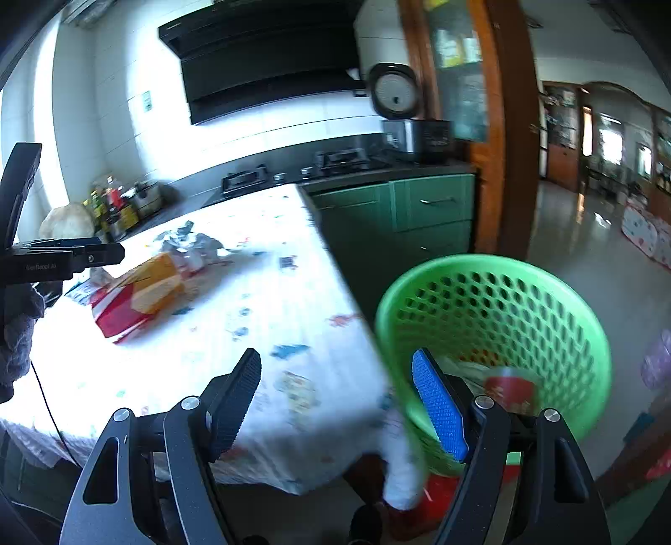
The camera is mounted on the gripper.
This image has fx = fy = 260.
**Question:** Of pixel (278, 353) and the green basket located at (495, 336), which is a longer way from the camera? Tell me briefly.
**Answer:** The green basket located at (495, 336), I'd say.

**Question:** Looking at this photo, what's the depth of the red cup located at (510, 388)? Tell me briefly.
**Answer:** Maybe 25.8 cm.

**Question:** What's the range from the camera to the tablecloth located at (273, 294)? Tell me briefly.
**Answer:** I'd estimate 28.3 cm.

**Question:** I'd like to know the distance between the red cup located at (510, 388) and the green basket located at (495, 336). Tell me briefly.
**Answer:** 10.2 cm or so.

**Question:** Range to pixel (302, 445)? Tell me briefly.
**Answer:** Its depth is about 16.0 cm.

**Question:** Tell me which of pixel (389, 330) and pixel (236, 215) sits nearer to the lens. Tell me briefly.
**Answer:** Pixel (389, 330) is nearer.

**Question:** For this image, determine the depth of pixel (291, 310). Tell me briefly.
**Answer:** The camera is 25.4 cm from pixel (291, 310).

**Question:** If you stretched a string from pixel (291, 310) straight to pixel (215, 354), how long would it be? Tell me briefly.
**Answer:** They're about 8.6 cm apart.

